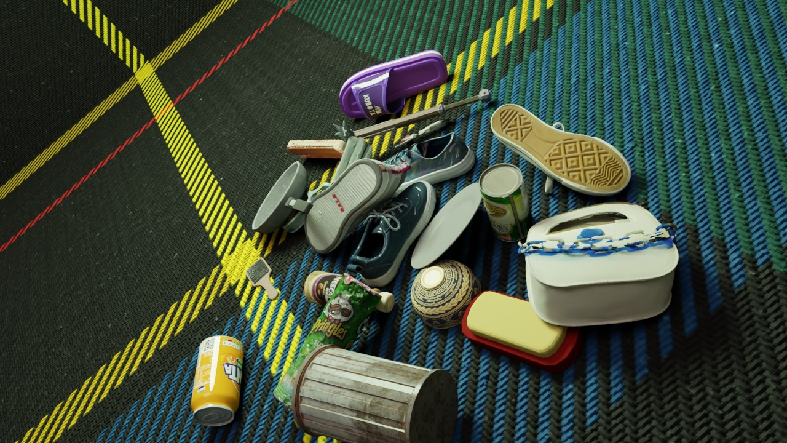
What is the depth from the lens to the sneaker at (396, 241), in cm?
100.9
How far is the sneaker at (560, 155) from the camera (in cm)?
91.7
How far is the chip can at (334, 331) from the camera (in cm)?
89.3
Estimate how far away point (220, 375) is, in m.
0.95
